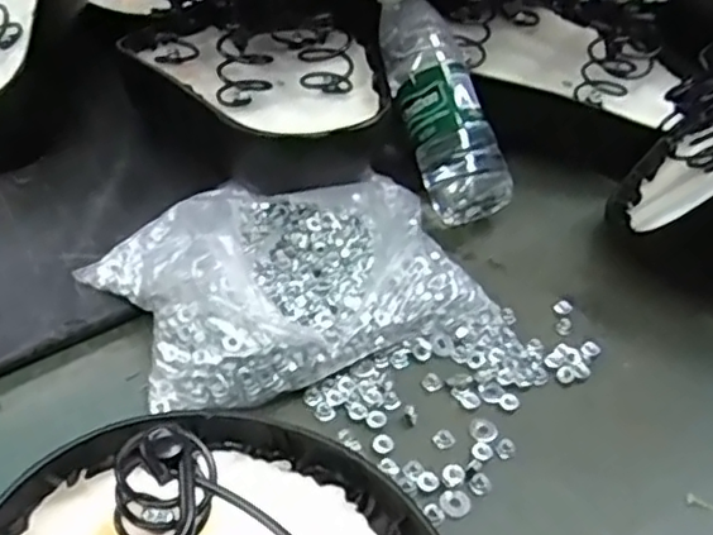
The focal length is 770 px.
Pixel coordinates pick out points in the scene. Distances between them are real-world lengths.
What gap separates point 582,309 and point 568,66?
26.9cm

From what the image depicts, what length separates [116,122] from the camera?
67.4 centimetres

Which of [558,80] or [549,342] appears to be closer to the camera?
[549,342]

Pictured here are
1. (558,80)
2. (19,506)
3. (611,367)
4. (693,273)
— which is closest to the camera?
(19,506)

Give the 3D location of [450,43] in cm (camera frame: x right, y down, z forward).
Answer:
(7.7, -18.4, 63.7)

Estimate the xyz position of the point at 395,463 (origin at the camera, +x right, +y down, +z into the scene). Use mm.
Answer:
(23, 117, 460)

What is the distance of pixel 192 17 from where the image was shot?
26.16 inches

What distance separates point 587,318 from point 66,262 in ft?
1.25

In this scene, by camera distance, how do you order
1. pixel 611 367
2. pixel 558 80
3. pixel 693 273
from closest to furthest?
pixel 611 367, pixel 693 273, pixel 558 80

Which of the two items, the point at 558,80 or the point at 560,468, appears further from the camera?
the point at 558,80

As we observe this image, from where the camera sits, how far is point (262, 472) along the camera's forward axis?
0.39 m

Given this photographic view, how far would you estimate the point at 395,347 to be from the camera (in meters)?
0.53

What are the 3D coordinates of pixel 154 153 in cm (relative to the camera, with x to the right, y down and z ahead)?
(-17.1, -9.6, 64.6)

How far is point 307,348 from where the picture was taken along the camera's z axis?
47.8 centimetres

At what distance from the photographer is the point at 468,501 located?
1.459ft

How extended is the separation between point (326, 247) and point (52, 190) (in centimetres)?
22.9

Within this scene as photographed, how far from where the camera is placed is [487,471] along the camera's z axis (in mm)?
461

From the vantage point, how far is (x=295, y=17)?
0.62 meters

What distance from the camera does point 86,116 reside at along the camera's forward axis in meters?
0.68

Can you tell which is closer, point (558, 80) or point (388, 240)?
point (388, 240)

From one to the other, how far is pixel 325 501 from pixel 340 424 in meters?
0.10

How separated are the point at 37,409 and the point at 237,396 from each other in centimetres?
12.7

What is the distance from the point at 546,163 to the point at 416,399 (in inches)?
11.86
